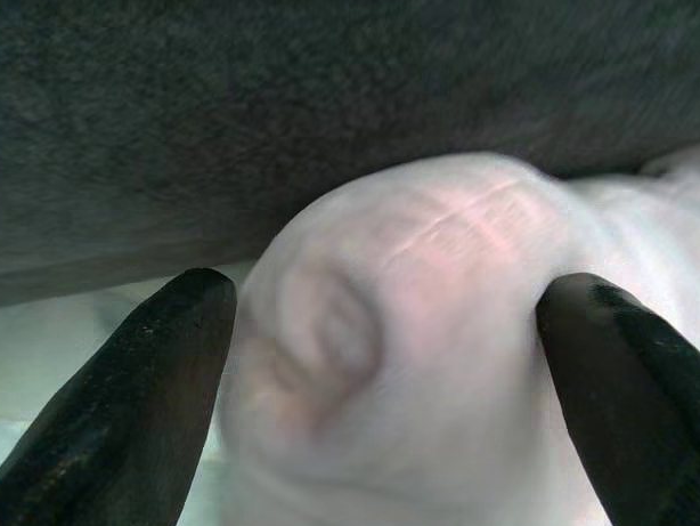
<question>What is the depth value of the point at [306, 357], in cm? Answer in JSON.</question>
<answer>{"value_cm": 9.2}</answer>
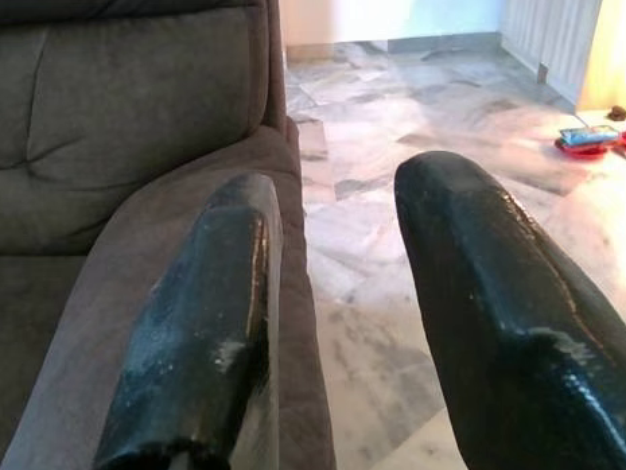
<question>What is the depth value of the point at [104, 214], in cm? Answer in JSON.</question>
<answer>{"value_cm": 73.7}</answer>
